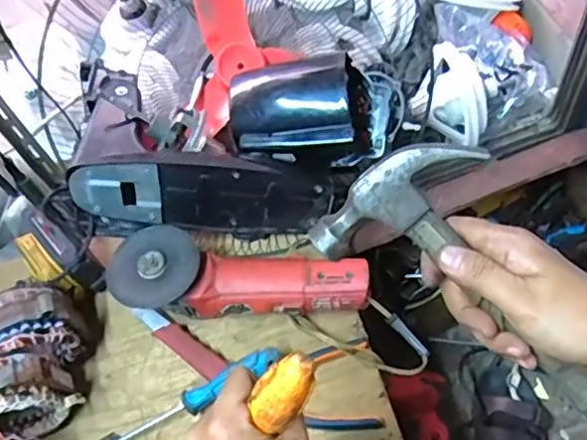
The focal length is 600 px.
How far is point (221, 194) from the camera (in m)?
0.68
